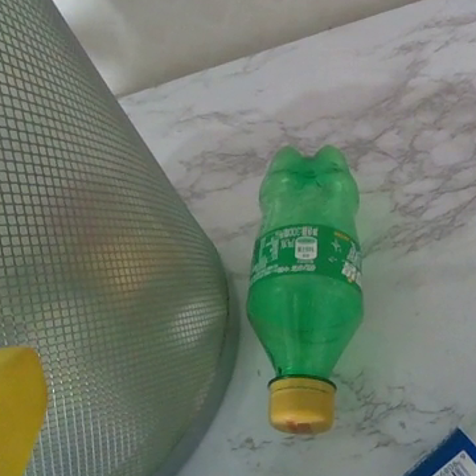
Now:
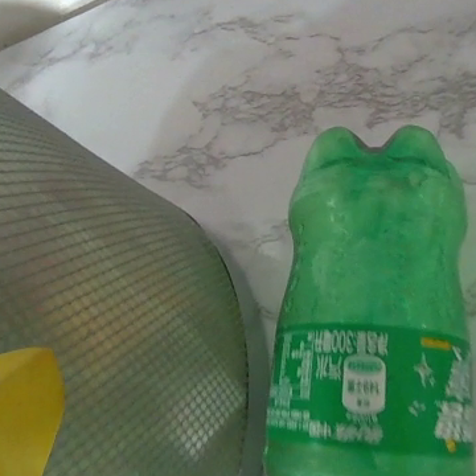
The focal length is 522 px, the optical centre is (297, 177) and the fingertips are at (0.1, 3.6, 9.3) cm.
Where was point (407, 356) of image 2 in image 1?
[327, 238]
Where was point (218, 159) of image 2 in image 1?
[200, 193]
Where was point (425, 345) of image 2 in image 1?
[336, 235]
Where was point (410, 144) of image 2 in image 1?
[328, 154]
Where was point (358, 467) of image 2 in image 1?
[303, 282]
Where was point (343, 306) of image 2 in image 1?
[293, 219]
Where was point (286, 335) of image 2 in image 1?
[262, 239]
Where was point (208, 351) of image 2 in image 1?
[201, 282]
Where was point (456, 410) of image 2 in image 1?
[352, 268]
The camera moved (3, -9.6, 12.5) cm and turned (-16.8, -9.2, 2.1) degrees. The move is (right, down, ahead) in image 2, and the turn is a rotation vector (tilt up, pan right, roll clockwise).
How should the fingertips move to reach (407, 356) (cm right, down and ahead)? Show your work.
Same point in image 1: (327, 238)
Lens distortion: small
Without the rotation = (327, 238) rotated by (16.8, 9.2, -2.1) degrees = (413, 80)
Disparity in y = 80 - 356 = -276 px
Pixels from centre = 80 - 177 = -97 px
Depth = (focal length * move down - pixels from centre * move ahead) / disparity = (522 * (-9.6) - (-97) * 12.5) / (-276) = (-5011.2 - (-1212.5)) / (-276) = -3798.7 / (-276) = 13.8 cm
Right of the camera = (x - centre x) * depth / focal length = (407 - 297) * 13.8 / 522 = 2.9 cm
Down from the camera = (y - centre y) * depth / focal length = (356 - 177) * 13.8 / 522 = 4.7 cm
From the fingertips = (right, down, depth) - fingertips = (2.9, 4.7, 13.8) - (0.1, 3.6, 9.3) = (2.8, 1.1, 4.5) cm
Between the fingers? no
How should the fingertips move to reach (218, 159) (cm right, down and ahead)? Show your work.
Same point in image 1: (200, 193)
Lens distortion: small
Without the rotation = (200, 193) rotated by (16.8, 9.2, -2.1) degrees = (281, 40)
Disparity in y = 40 - 159 = -119 px
Pixels from centre = 40 - 177 = -137 px
Depth = (focal length * move down - pixels from centre * move ahead) / disparity = (522 * (-9.6) - (-137) * 12.5) / (-119) = (-5011.2 - (-1712.5)) / (-119) = -3298.7 / (-119) = 27.7 cm
Right of the camera = (x - centre x) * depth / focal length = (218 - 297) * 27.7 / 522 = -4.2 cm
Down from the camera = (y - centre y) * depth / focal length = (159 - 177) * 27.7 / 522 = -1.0 cm
From the fingertips = (right, down, depth) - fingertips = (-4.2, -1.0, 27.7) - (0.1, 3.6, 9.3) = (-4.3, -4.6, 18.4) cm
Between the fingers? no
